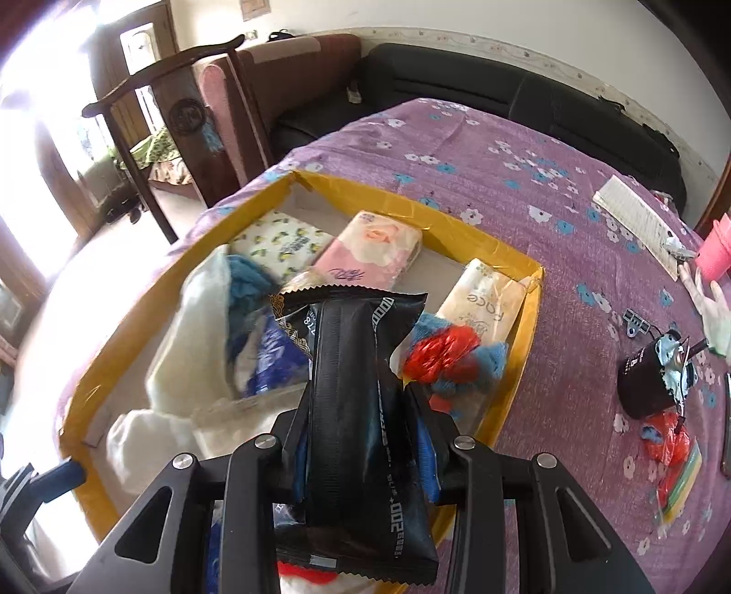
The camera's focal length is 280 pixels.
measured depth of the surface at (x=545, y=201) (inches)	10.7
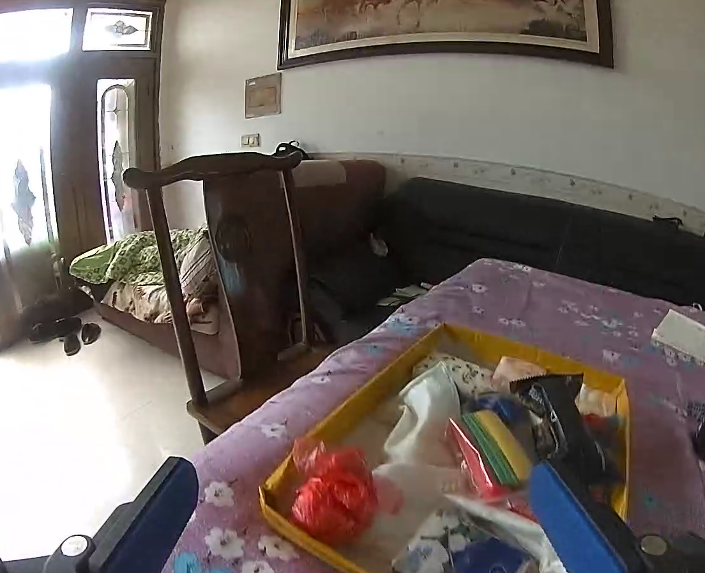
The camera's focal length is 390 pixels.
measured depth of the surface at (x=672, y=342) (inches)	20.0
